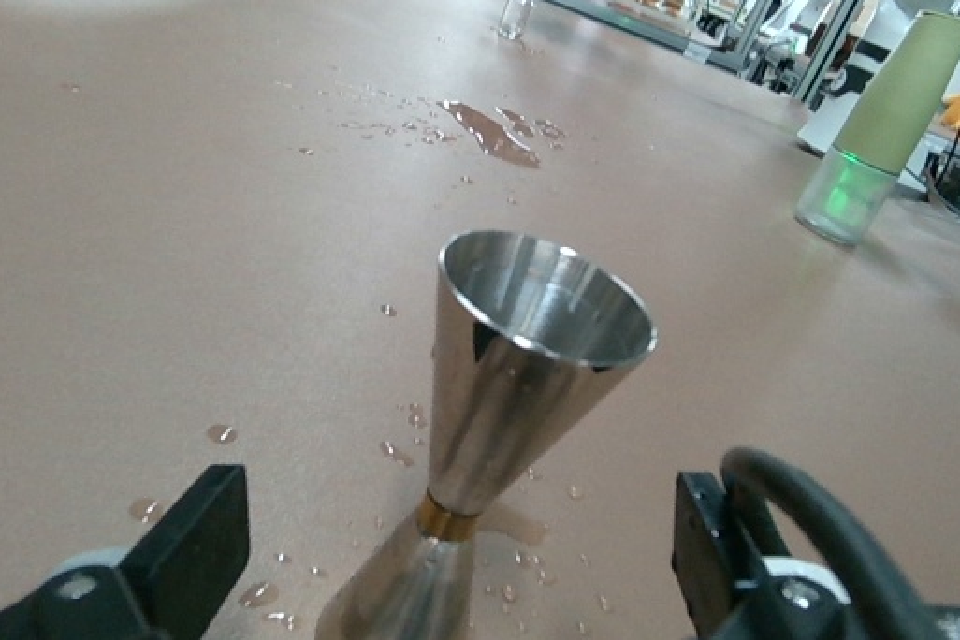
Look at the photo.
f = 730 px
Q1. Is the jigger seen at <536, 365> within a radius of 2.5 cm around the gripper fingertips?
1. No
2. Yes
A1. 1

